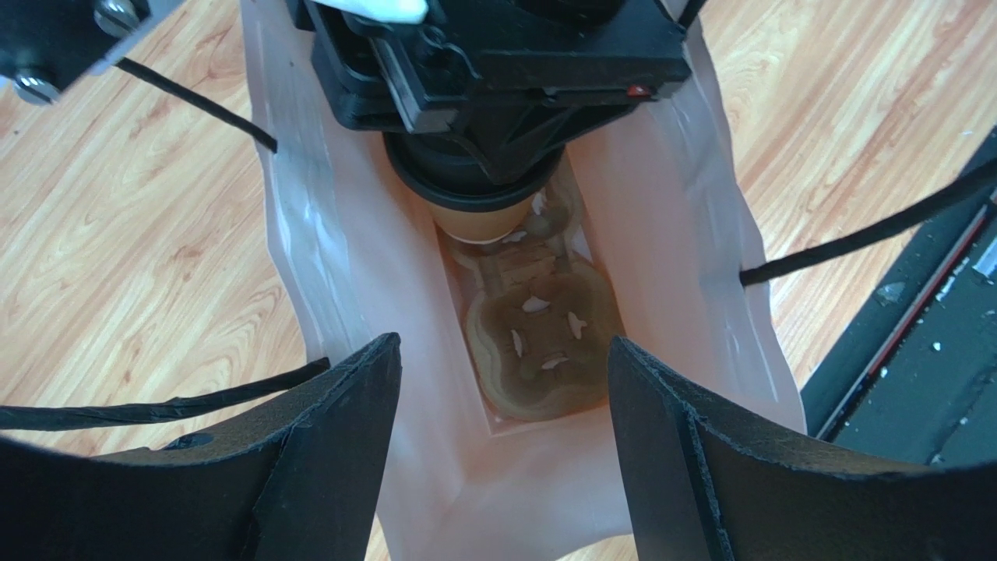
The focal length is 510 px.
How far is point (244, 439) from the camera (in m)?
0.07
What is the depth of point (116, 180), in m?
0.44
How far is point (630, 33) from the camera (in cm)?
12.6
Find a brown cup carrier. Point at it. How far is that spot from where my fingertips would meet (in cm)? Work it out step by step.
Where the fingertips would meet: pixel (503, 350), depth ≈ 14.9 cm
Brown cup carrier: pixel (541, 320), depth ≈ 38.5 cm
Forward = object depth - fingertip depth = 38.5 - 14.9 = 23.6 cm
Right of the fingertips ≈ 2.8 cm
Down from the fingertips ≈ 0.8 cm
Total distance = √(forward² + right² + down²) = √(23.6² + 2.8² + 0.8²) = 23.8 cm
